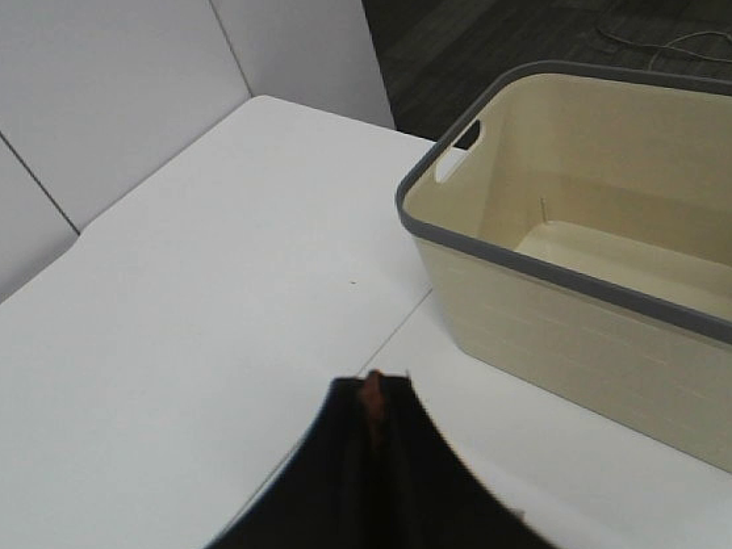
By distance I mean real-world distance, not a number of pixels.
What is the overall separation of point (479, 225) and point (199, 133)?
0.657 m

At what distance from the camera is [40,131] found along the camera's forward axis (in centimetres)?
95.2

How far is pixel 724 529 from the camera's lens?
0.515 m

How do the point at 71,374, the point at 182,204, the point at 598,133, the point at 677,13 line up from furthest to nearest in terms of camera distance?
the point at 677,13 > the point at 182,204 > the point at 71,374 > the point at 598,133

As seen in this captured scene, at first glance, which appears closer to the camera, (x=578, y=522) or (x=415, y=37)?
(x=578, y=522)

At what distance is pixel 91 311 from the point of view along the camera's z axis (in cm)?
91.4

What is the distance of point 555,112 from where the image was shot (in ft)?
2.188

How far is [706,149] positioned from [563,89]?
142 millimetres

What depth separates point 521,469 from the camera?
0.593 meters

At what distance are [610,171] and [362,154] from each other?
0.416 metres

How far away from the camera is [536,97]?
66.1 cm

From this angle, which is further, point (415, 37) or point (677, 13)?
point (415, 37)

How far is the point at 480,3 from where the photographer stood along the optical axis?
2668 mm

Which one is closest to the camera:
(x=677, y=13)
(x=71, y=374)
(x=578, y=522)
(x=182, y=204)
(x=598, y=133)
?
(x=578, y=522)

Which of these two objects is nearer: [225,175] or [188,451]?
[188,451]

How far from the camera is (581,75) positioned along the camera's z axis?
0.622 m

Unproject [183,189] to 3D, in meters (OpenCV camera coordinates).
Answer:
(-0.299, -0.139, 1.059)

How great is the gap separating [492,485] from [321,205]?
482mm

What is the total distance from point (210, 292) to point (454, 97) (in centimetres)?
161.7

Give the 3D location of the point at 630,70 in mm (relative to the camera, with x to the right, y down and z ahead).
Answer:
(242, -188, 593)

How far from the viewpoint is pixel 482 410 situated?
642 millimetres

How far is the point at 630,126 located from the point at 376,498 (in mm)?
603

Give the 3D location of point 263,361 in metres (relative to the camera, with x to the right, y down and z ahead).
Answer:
(-0.120, 0.102, 0.766)
